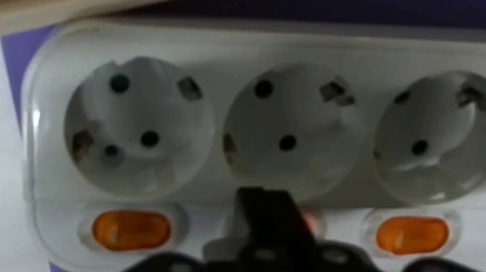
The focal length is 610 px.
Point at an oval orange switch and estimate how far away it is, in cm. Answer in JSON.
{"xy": [129, 230], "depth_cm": 17.0}
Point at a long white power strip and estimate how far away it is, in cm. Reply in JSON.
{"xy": [484, 131], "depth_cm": 17.9}
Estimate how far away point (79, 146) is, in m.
0.167
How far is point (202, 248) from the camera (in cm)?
17.6
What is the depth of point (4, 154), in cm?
20.3
